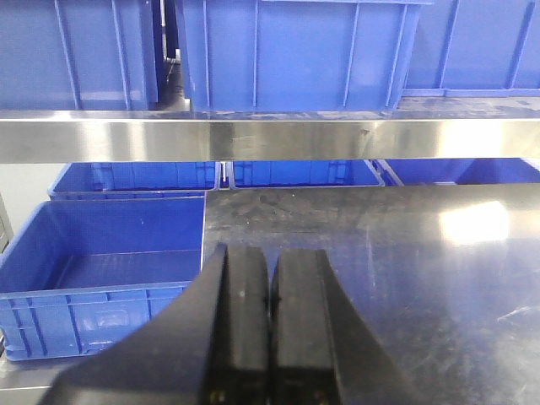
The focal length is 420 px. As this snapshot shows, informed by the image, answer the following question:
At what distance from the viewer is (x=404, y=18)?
0.56 metres

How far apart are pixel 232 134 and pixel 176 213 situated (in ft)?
2.02

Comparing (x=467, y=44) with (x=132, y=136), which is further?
(x=467, y=44)

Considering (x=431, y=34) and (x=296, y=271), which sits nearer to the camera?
(x=296, y=271)

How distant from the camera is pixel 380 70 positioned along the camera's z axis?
601 mm

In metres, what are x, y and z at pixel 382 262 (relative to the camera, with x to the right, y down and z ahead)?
(0.135, 0.087, 0.461)

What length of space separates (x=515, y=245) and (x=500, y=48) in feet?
1.25

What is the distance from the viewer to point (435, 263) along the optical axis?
0.46m

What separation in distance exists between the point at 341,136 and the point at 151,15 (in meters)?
0.30

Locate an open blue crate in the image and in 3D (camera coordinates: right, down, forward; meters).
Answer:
(101, 269), at (-0.423, 0.226, 1.105)

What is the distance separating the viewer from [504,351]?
0.36m

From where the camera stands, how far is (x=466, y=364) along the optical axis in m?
0.35

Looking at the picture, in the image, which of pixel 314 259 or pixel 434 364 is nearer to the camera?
pixel 314 259

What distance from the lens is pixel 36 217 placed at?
39.69 inches

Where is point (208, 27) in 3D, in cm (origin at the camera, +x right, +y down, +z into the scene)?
(-6.9, -20.7, 54.7)

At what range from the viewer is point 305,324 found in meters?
0.08

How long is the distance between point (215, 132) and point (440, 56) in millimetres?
418

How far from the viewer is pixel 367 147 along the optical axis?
58.0cm

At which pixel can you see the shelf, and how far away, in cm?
(253,138), 55.9 cm
